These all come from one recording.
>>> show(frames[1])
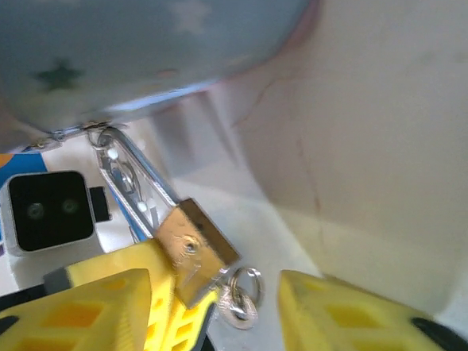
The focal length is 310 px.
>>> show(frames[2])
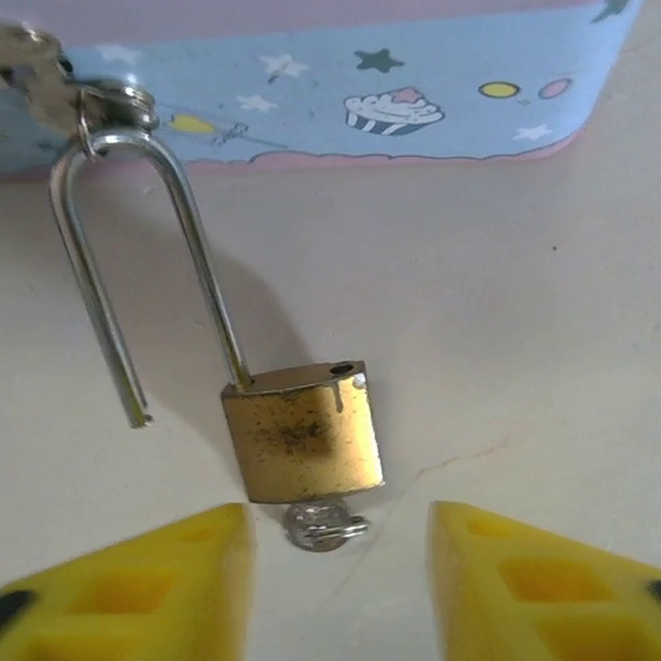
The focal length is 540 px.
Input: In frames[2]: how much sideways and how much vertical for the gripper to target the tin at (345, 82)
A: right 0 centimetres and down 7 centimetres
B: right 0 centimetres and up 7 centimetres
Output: B
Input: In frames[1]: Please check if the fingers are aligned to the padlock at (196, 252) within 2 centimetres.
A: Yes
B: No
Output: A
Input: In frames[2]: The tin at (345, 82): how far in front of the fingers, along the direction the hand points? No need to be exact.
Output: 3 centimetres
